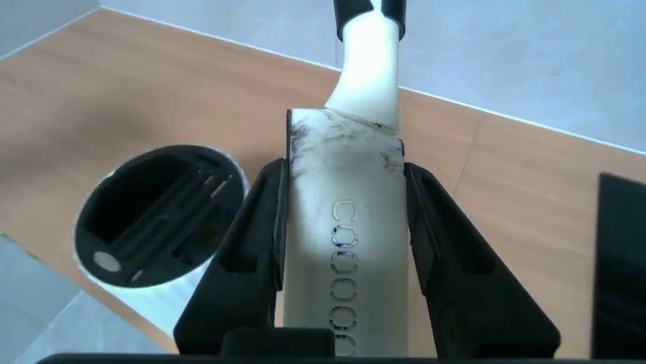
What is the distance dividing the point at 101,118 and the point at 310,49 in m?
0.47

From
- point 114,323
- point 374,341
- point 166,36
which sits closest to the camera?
point 374,341

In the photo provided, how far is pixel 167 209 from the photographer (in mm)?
293

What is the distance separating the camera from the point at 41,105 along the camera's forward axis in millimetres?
736

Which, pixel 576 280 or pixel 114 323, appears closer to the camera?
pixel 576 280

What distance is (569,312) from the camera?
0.41 m

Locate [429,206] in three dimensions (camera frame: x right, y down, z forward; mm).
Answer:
(34, 8, 104)

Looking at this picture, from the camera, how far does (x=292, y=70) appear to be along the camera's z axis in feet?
2.46

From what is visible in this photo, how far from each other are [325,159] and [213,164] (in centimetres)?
22.1

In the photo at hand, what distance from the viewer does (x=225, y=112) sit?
680 millimetres

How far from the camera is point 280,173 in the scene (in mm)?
117

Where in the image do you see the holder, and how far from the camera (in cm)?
(141, 286), 24.6 cm

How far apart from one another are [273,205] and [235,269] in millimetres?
25

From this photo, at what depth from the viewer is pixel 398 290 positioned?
0.361 ft

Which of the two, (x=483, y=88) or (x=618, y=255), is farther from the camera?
(x=483, y=88)

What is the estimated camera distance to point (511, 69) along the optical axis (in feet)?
1.82

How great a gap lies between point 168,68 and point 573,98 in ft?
2.77

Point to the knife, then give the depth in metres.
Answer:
(343, 211), 0.114 metres

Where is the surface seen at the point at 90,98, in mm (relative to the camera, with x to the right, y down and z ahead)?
(-521, -184, 741)
